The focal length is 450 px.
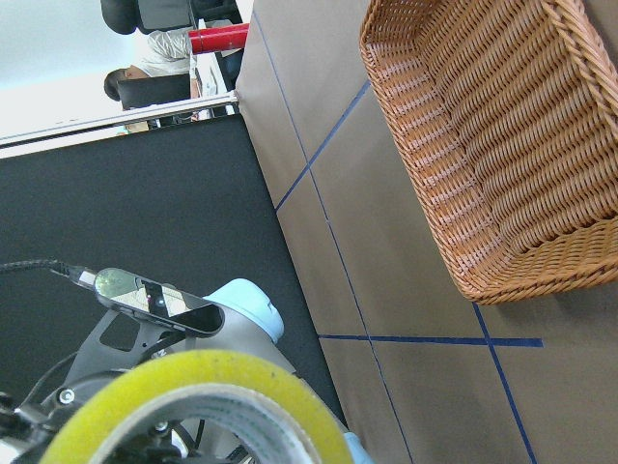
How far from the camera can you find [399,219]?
27.46 inches

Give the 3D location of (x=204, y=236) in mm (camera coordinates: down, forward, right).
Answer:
(17, 1331, -316)

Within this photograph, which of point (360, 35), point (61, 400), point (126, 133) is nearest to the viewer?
point (61, 400)

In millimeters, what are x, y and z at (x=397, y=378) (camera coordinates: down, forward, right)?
(290, 877, 171)

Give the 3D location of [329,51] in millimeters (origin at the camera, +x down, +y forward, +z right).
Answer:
(-303, 757, 33)

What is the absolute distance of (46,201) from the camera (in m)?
1.250

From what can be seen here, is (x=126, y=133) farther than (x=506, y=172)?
Yes

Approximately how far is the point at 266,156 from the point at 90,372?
102.6 centimetres

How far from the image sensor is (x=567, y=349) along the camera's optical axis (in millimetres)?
456

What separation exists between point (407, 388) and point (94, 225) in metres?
0.955

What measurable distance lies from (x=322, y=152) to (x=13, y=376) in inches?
38.73

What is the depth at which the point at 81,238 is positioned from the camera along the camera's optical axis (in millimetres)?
1252

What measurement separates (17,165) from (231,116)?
24.40 inches

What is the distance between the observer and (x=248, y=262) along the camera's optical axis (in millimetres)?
1345

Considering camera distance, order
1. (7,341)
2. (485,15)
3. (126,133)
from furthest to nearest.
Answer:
(126,133) > (7,341) > (485,15)

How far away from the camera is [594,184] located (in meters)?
0.370

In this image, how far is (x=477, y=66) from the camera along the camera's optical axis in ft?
1.490

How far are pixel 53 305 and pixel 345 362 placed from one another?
2.610 feet

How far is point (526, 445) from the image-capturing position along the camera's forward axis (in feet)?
1.838

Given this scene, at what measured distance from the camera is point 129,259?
1.270m

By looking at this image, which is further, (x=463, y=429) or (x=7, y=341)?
(x=7, y=341)

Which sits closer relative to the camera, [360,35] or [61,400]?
[61,400]

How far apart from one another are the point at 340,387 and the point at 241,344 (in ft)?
3.135
